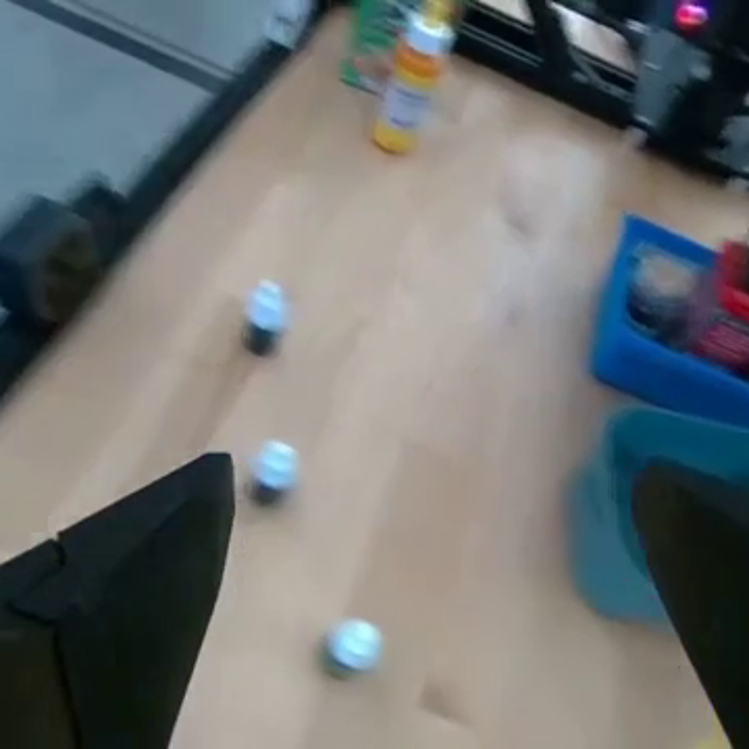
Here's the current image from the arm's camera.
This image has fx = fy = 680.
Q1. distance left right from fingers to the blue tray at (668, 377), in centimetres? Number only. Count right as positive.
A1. 16.7

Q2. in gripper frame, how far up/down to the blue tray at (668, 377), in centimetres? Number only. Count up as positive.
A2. -9.3

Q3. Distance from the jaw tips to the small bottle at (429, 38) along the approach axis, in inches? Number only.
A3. 15.8

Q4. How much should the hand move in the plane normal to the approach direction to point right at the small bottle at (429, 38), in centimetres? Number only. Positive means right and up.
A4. (2.3, 10.5)

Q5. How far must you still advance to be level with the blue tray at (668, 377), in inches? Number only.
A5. 11.4

